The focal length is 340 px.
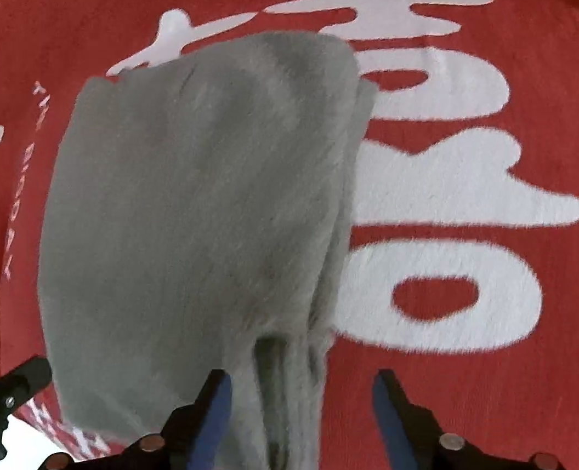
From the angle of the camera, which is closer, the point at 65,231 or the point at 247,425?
the point at 247,425

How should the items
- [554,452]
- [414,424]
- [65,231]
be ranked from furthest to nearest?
[65,231] > [554,452] > [414,424]

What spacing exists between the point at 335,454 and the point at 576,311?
0.162 metres

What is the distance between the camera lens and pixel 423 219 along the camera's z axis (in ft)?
0.553

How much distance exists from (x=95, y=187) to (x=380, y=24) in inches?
8.86

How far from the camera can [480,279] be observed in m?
0.153

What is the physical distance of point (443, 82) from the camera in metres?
0.183

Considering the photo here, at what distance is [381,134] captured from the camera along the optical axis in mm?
185

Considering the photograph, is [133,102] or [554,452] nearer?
[554,452]

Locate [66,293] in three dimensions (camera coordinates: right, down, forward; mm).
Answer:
(-145, 32, 183)

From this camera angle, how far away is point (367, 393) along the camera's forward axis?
161 millimetres

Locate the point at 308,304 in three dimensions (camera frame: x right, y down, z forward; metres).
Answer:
(0.008, 0.028, 0.136)

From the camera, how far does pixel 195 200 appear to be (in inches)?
6.24

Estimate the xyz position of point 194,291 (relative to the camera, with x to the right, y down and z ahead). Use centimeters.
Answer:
(-4.4, 2.5, 15.1)

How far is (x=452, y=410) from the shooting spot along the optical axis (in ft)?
0.477

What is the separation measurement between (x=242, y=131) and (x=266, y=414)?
0.438ft

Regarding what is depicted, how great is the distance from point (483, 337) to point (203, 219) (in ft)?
0.498

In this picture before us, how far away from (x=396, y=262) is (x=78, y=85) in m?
0.417

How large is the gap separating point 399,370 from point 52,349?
0.231 meters

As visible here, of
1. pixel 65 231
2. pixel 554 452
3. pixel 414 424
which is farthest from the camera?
pixel 65 231

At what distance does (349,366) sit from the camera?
6.53 inches

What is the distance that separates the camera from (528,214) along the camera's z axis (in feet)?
0.496

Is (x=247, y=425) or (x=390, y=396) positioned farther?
(x=247, y=425)
